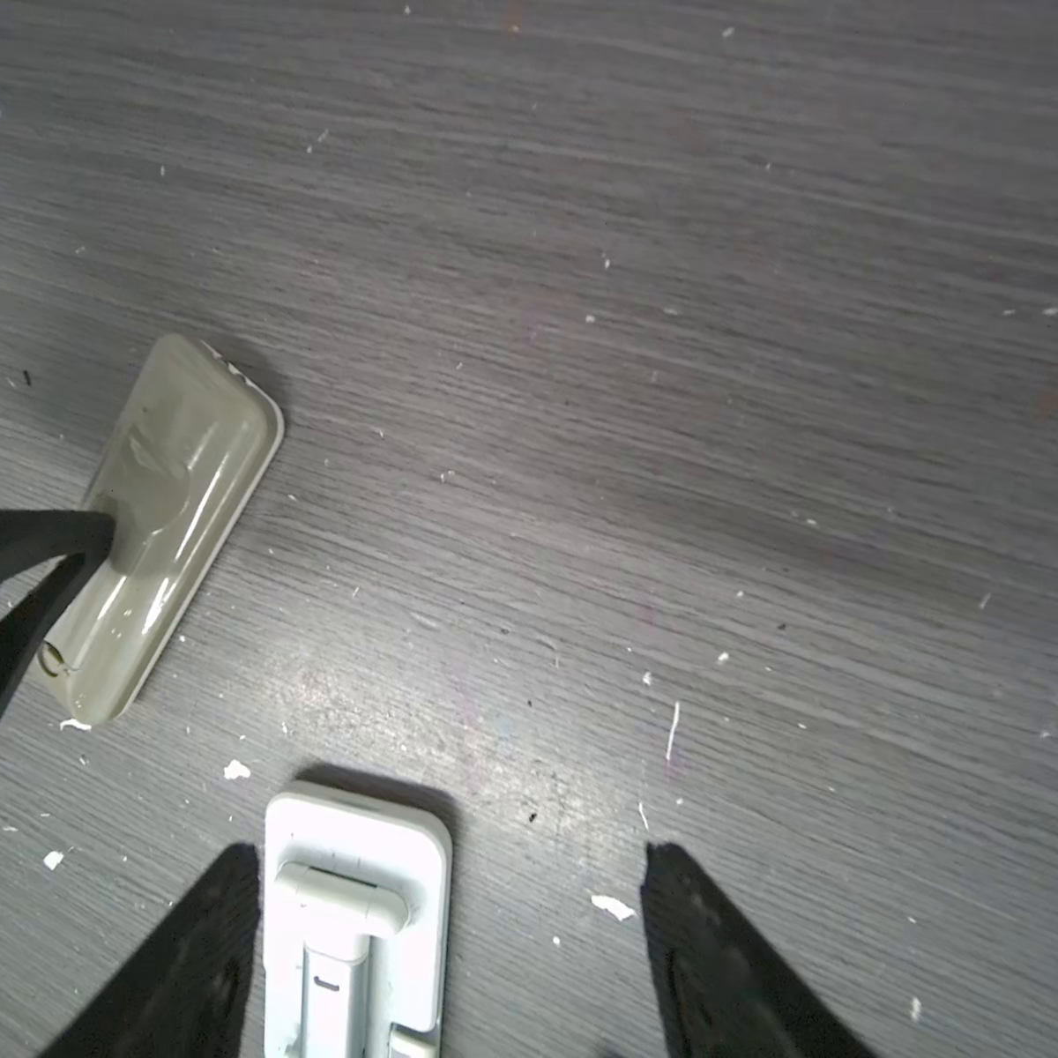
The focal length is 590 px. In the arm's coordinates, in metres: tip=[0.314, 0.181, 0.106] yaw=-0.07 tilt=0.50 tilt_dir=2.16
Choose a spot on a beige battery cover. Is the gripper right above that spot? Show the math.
Beige battery cover: pixel (197, 435)
Going straight down, the gripper lands at: (548, 685)
Error right in the image ~ -0.108 m
Error up in the image ~ 0.074 m
Image right, in the arm's axes = (cos(yaw), sin(yaw)) = (cos(-0.07), sin(-0.07)) = (0.998, -0.070)
Image up, in the arm's axes = (-sin(yaw), cos(yaw)) = (0.070, 0.998)
Move = error right * image right + error up * image up = -0.108 * (0.998, -0.070) + 0.074 * (0.070, 0.998) = (-0.103, 0.081) m
New position = tip + move = (0.314, 0.181) + (-0.103, 0.081) = (0.211, 0.262) m
Length of the move = sqrt((-0.103)**2 + 0.081**2) = 0.131 m
Lined up (within 0.02 m)? 0.131 >= 0.02, so no
